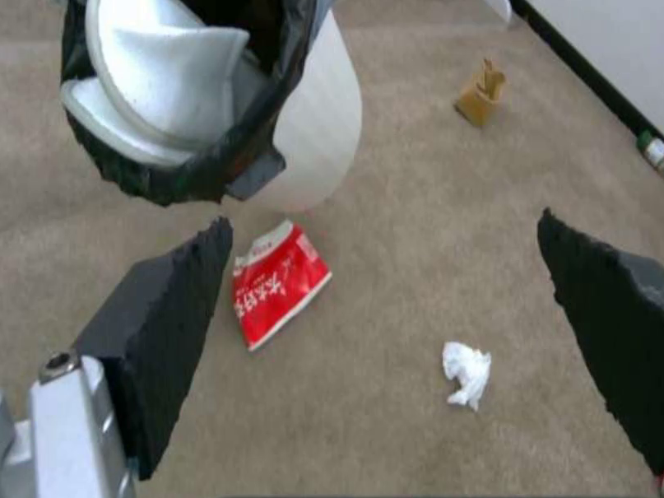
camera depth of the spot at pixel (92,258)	59cm
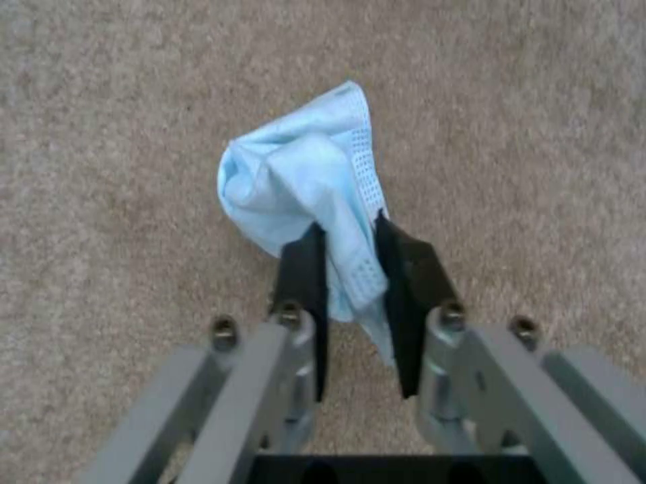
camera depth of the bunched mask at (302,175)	12cm
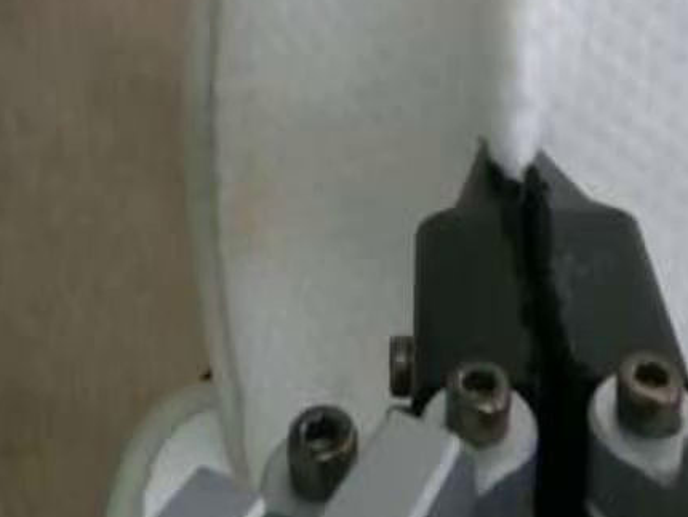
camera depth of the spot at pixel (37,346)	52cm
